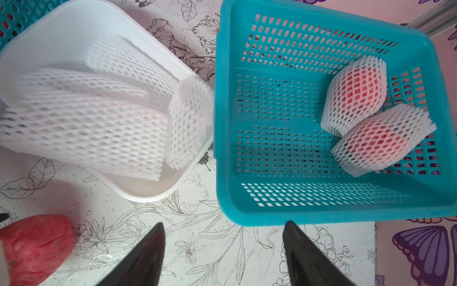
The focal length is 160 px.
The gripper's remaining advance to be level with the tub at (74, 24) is 18.5 cm.
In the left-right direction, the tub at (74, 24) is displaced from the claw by 19.8 cm to the left.
